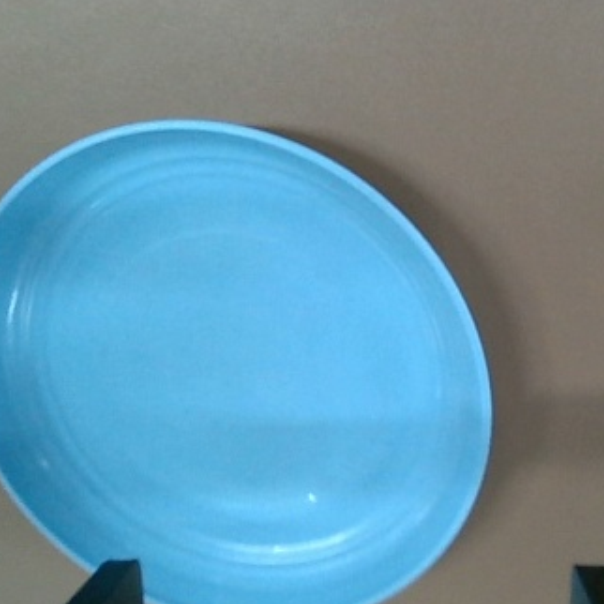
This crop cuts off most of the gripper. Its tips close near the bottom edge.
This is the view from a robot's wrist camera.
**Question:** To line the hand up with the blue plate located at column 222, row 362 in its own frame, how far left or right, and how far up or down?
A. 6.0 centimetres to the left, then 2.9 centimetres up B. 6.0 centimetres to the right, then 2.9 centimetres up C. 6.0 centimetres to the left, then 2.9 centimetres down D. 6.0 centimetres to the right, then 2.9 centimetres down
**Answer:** A. 6.0 centimetres to the left, then 2.9 centimetres up

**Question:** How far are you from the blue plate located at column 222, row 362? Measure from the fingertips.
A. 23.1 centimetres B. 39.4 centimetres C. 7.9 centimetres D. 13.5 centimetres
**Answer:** D. 13.5 centimetres

